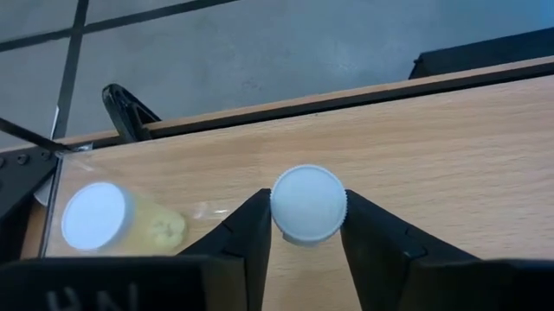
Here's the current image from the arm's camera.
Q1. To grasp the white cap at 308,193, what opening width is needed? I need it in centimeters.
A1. 2.5 centimetres

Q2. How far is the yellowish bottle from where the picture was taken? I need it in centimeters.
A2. 10.5 centimetres

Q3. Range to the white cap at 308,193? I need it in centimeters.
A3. 9.5 centimetres

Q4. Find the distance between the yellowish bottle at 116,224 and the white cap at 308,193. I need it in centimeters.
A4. 7.4 centimetres

